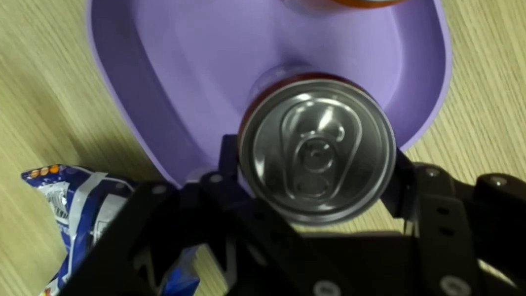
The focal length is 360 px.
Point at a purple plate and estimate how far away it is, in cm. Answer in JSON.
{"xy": [193, 27], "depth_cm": 23.1}
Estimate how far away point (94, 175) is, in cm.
21.5
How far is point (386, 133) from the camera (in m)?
0.13
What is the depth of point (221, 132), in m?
0.25
